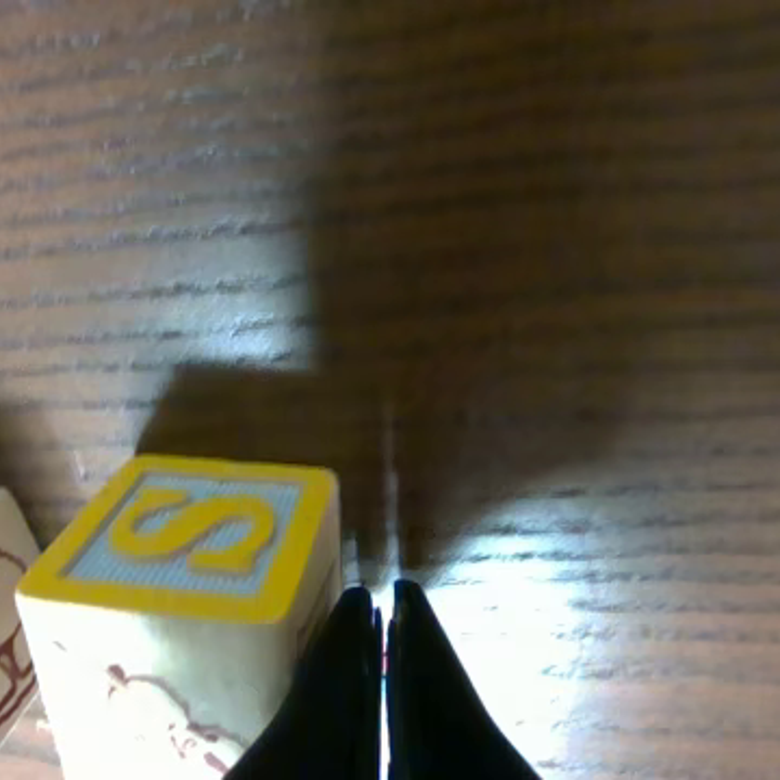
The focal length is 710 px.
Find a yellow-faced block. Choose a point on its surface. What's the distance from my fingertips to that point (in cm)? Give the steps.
Where the fingertips would meet: pixel (369, 645), depth ≈ 9.5 cm
Yellow-faced block: pixel (176, 594), depth ≈ 7.6 cm
Ahead = object depth − fingertip depth = 7.6 − 9.5 = -1.9 cm
Right of the fingertips ≈ -2.1 cm
Down from the fingertips ≈ -1.2 cm
Distance = √(ahead² + right² + down²) = √((-1.9)² + (-2.1)² + (-1.2)²) = 3.1 cm
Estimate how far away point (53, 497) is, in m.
0.104
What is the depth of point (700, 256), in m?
0.077
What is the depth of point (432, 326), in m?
0.085
